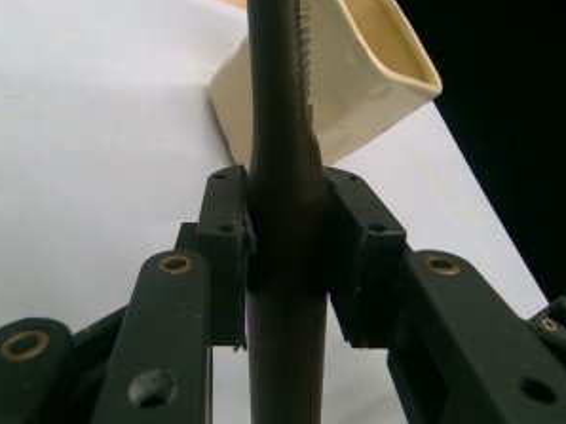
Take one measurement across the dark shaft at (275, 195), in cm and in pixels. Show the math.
Actual size: about 1.7 cm
Endpoints: (247, 196), (326, 195)
Size in pixels = sqrt((326 - 247)^2 + (196 - 195)^2) = 79 px
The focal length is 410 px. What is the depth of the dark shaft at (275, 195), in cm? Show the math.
Depth = focal length * actual size / size in pixels = 410 * 1.7 / 79 = 8.8 cm
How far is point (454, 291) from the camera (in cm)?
6.5
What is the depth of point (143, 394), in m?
0.048
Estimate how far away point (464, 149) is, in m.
1.136
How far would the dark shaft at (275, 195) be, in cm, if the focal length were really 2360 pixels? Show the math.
Depth = focal length * actual size / size in pixels = 2360 * 1.7 / 79 = 50.8 cm
